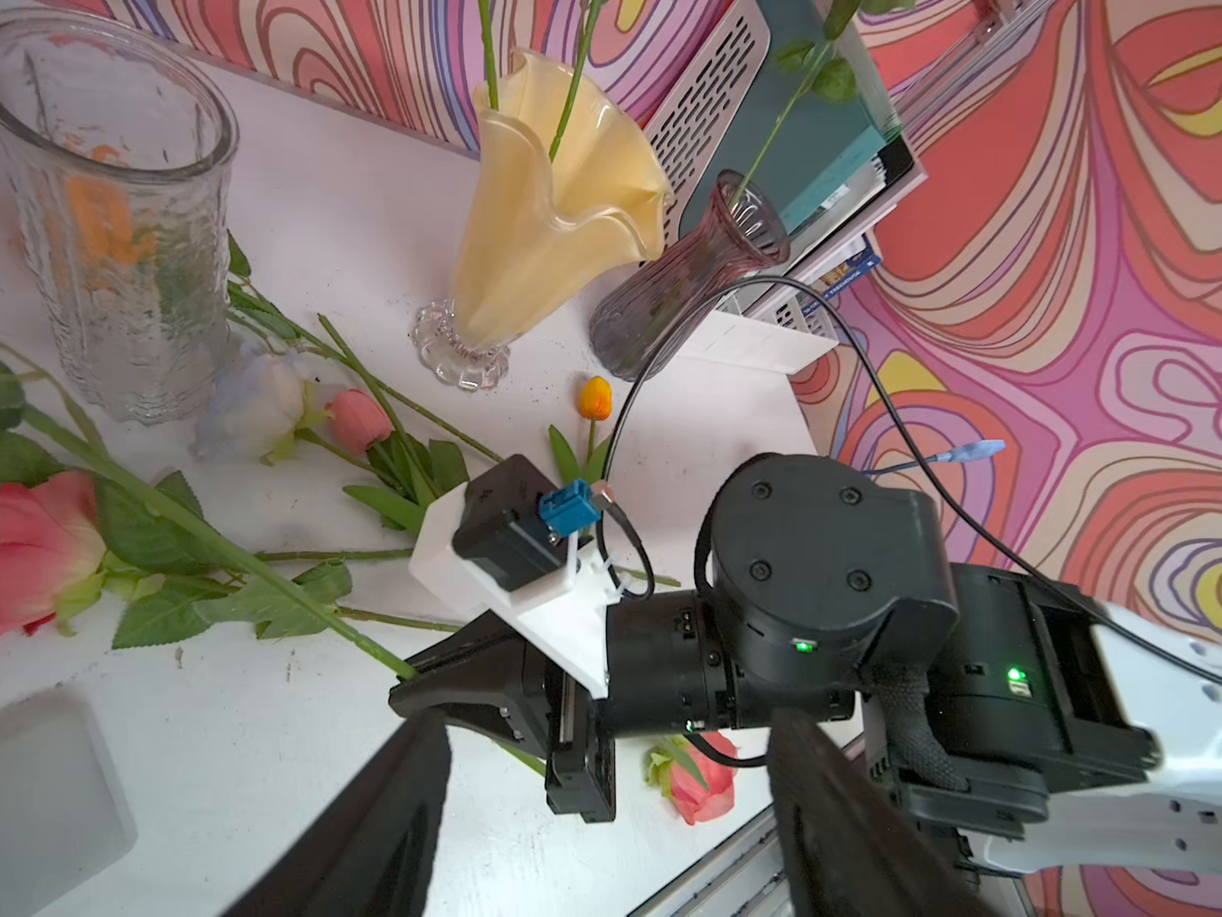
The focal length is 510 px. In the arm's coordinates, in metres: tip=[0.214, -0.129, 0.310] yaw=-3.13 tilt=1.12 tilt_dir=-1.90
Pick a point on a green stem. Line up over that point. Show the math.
Green stem: at (105, 469)
Spot straight below the gripper: (318, 769)
Gap right in the image ≈ -0.145 m
Gap up in the image ≈ 0.127 m
Image right, in the arm's axes = (cos(yaw), sin(yaw)) = (cos(-3.13), sin(-3.13)) = (-1.000, -0.012)
Image up, in the arm's axes = (-sin(yaw), cos(yaw)) = (0.012, -1.000)
Move = gap right · image right + gap up · image up = -0.145 · (-1.000, -0.012) + 0.127 · (0.012, -1.000) = (0.147, -0.125) m
New position = tip + move = (0.214, -0.129) + (0.147, -0.125) = (0.361, -0.254) m
Distance to move = √(0.147² + (-0.125)²) = 0.193 m
Lined up before moving (within 0.02 m)? 0.193 ≥ 0.02, so no
